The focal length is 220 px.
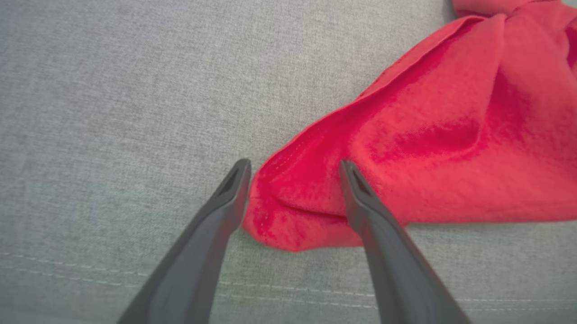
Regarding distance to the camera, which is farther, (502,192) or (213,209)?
(502,192)

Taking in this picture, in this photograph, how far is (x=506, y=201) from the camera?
0.322 ft

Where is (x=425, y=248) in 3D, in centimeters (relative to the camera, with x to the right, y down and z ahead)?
(8.1, 5.6, 12.7)

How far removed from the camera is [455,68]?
11.2 cm

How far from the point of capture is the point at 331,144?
11.4 centimetres

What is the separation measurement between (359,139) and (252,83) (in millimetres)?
73

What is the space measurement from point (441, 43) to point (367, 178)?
0.098m

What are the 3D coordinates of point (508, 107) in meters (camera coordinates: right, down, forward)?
(0.119, -0.025, 0.114)

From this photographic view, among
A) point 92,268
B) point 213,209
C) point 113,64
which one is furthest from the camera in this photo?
point 113,64

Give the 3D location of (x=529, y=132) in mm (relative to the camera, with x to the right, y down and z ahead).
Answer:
(128, -11, 110)

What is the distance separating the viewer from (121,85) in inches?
4.67

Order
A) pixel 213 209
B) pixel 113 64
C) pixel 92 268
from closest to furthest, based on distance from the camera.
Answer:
pixel 213 209
pixel 92 268
pixel 113 64

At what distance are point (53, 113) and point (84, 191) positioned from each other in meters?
0.046

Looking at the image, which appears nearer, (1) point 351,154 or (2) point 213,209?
(2) point 213,209

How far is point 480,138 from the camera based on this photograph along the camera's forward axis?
0.113 meters

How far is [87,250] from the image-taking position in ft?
0.321

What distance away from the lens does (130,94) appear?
4.64 inches

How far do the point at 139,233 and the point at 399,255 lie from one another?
0.112 m

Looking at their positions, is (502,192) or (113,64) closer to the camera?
(502,192)

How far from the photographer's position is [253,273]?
110 millimetres

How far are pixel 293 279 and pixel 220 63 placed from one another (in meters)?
0.132

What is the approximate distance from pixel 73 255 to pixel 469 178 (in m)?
0.192

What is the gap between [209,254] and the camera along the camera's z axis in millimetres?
66
